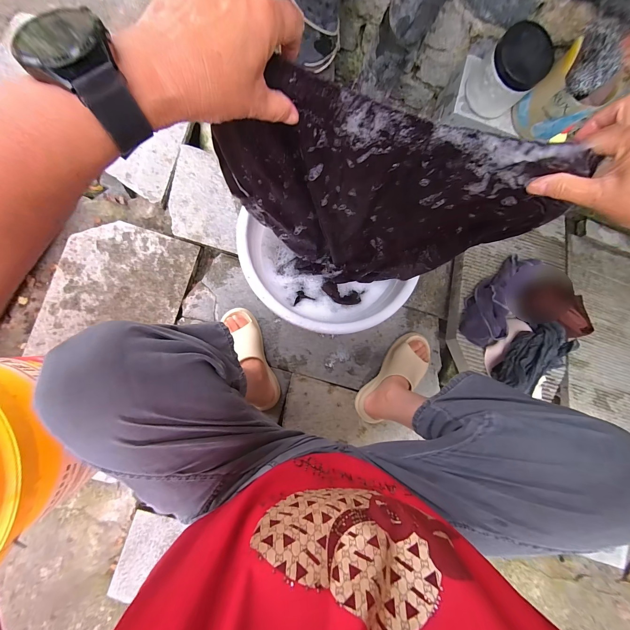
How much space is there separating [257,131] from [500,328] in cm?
61.5

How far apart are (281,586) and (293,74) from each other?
354 mm

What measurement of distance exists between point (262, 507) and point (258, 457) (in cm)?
15.9

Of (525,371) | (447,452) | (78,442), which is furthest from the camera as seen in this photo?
(525,371)

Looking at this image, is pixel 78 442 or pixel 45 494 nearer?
pixel 78 442

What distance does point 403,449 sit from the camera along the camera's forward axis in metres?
0.421

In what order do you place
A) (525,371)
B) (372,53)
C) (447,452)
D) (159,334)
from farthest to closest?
(525,371) → (372,53) → (447,452) → (159,334)

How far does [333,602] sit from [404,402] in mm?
455

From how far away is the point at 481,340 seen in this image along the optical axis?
2.068 ft

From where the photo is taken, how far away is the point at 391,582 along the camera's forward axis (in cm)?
18.7

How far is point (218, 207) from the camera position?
69.9cm

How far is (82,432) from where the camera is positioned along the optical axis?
0.747 feet

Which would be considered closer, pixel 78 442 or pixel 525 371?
pixel 78 442

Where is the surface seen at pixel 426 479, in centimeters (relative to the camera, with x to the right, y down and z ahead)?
(15.1, 22.3, 37.4)

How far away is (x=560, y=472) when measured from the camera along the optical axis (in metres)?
0.281

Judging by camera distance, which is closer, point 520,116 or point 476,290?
point 520,116

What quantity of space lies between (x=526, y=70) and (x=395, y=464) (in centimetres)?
61.2

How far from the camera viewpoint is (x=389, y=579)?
0.187 m

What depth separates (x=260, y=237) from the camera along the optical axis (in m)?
0.618

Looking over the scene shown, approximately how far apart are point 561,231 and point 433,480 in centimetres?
79.5

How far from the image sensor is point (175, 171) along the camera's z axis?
68.7 centimetres

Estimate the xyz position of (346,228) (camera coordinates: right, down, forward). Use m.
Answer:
(0.050, -0.137, 0.438)

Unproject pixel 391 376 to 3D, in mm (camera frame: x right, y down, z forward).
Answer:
(177, 143, 638)
